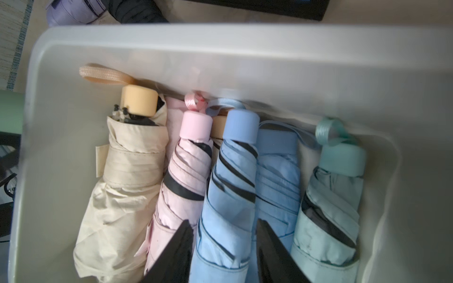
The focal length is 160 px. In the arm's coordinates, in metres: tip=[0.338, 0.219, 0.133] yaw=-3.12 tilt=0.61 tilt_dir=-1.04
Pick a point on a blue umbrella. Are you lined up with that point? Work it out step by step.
Blue umbrella: at (220, 257)
Spot straight below the gripper: (234, 216)
Offset right in the picture ~ -0.010 m
Offset up in the picture ~ -0.027 m
Picture right, in the arm's axes = (cos(yaw), sin(yaw)) = (cos(-3.12), sin(-3.12)) = (-1.000, -0.022)
Picture up, in the arm's axes = (-sin(yaw), cos(yaw)) = (0.022, -1.000)
Move = offset right * picture right + offset up * picture up = -0.010 * (-1.000, -0.022) + (-0.027) * (0.022, -1.000) = (0.009, 0.027) m
Goal = tip + move = (0.338, 0.219) + (0.009, 0.027) = (0.347, 0.246) m
Length of the move = sqrt(0.009**2 + 0.027**2) = 0.028 m
Lined up (within 0.02 m)? 0.028 >= 0.02, so no
